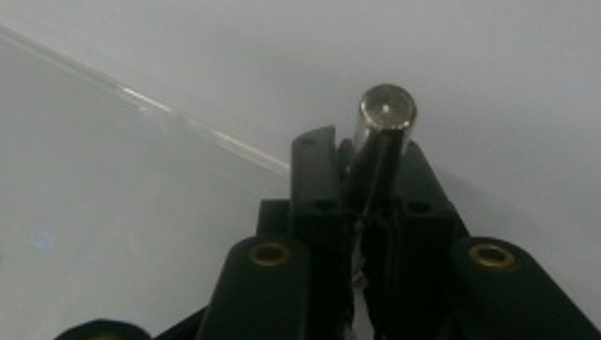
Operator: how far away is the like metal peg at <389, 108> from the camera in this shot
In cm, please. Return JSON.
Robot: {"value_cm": 7.4}
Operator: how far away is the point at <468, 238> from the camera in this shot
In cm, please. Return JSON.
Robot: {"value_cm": 7.7}
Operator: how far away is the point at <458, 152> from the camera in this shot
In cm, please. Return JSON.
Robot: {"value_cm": 12.9}
